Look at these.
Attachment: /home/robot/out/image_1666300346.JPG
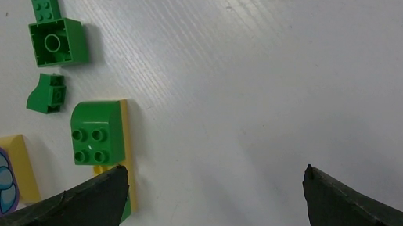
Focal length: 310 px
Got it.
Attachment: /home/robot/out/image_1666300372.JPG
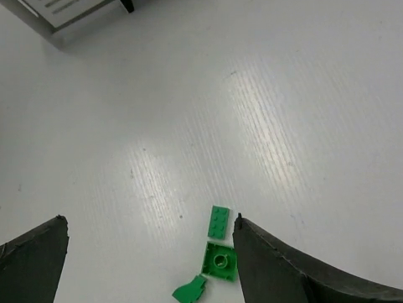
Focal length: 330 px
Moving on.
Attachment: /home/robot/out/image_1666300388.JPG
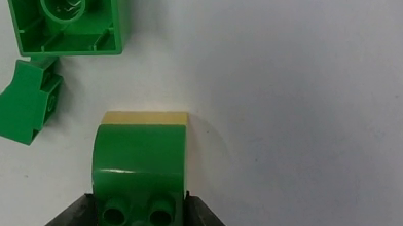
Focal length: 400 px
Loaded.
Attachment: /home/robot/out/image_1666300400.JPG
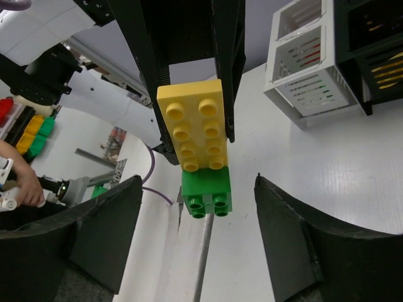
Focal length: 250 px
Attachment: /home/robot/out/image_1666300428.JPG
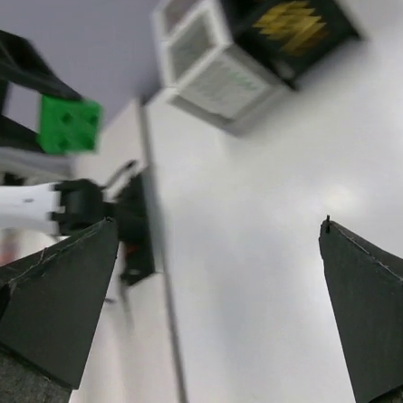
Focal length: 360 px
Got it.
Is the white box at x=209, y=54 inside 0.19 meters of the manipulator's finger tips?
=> No
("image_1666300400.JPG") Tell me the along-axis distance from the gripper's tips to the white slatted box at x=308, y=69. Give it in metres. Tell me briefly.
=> Looks like 0.22 meters.
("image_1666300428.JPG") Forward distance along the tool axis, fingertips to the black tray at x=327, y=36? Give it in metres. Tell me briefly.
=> The black tray at x=327, y=36: 0.34 meters.
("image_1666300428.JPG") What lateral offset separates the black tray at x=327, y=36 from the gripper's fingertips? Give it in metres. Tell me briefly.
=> Around 0.12 meters right.
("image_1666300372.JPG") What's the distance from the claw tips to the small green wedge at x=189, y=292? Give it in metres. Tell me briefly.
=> roughly 0.19 meters
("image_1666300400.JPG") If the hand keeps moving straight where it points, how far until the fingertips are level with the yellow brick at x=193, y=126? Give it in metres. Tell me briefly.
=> It's 0.01 meters.
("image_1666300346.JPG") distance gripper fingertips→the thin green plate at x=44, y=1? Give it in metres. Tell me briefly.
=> The thin green plate at x=44, y=1 is 0.20 meters away.
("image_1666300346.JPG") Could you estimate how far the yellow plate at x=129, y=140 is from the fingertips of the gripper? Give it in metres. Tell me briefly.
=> About 0.13 meters.
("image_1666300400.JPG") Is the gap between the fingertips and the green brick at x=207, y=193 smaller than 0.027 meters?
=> Yes
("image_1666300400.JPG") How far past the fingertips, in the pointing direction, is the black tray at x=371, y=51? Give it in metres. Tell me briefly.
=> 0.19 meters forward.
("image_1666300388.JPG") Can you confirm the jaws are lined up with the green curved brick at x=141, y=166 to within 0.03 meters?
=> Yes
